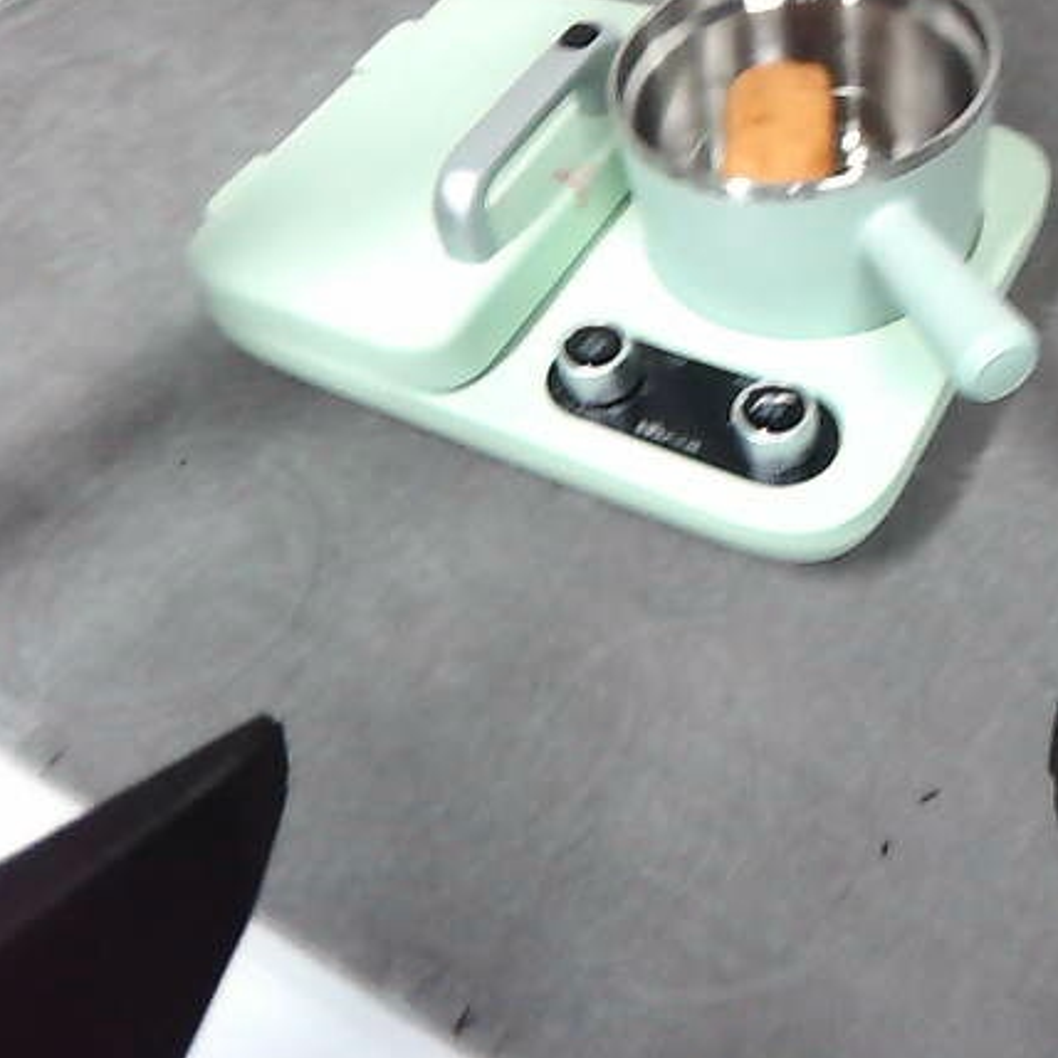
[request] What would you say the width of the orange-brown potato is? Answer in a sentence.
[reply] Edge to edge, the orange-brown potato spans 1.7 inches.
